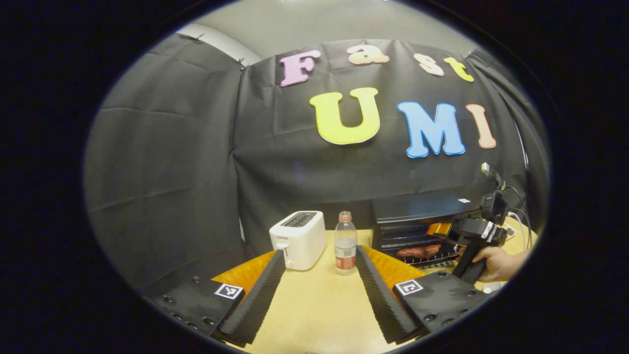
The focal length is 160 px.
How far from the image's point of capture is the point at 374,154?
0.646 meters

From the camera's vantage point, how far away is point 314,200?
2.401ft

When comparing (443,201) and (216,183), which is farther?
(216,183)

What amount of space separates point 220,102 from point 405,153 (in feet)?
3.331

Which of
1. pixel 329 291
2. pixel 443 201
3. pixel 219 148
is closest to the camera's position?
pixel 329 291

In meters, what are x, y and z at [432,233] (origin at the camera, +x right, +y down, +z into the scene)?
(0.298, 0.153, 0.292)

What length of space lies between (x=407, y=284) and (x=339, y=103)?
2.624ft

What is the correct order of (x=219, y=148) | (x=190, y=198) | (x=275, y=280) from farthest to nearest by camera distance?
1. (x=219, y=148)
2. (x=190, y=198)
3. (x=275, y=280)

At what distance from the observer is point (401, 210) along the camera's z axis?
37.6 centimetres

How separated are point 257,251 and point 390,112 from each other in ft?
3.778

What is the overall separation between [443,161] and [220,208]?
1.077 m

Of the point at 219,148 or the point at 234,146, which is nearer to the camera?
the point at 219,148

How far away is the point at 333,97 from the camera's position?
0.683 metres

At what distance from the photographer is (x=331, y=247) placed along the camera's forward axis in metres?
0.563

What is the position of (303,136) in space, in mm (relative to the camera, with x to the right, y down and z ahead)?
(-52, -231, 712)

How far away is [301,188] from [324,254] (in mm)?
356

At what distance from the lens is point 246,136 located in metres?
0.762

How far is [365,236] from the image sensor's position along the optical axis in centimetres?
63.0

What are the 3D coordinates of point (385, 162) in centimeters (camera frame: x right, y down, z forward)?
(31.2, -8.4, 64.0)

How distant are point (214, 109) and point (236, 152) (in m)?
0.312

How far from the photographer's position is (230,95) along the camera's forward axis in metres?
0.744

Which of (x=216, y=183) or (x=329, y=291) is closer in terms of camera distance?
(x=329, y=291)

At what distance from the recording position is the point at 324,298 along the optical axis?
11.12 inches
